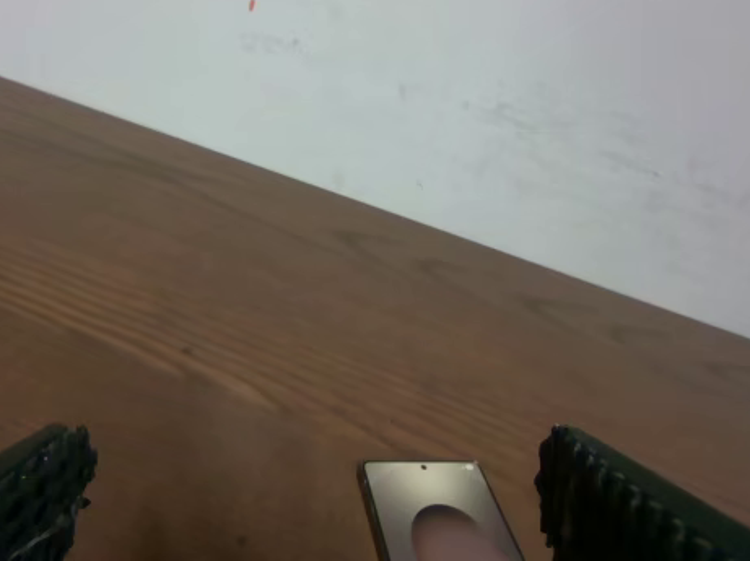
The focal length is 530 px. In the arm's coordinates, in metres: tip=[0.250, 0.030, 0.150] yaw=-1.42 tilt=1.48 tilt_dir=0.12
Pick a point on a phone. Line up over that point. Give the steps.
Phone: pixel (433, 511)
Where the gripper would land: below the image
Error right in the image ~ 0.111 m
Error up in the image ~ 0.109 m
Image right, in the arm's axes = (cos(yaw), sin(yaw)) = (cos(-1.42), sin(-1.42)) = (0.150, -0.989)
Image up, in the arm's axes = (-sin(yaw), cos(yaw)) = (0.989, 0.150)
Move = error right * image right + error up * image up = 0.111 * (0.150, -0.989) + 0.109 * (0.989, 0.150) = (0.124, -0.093) m
New position = tip + move = (0.250, 0.030) + (0.124, -0.093) = (0.374, -0.063) m
Distance to move = sqrt(0.124**2 + (-0.093)**2) = 0.155 m
Lined up before the move (within 0.02 m)? 0.155 >= 0.02, so no
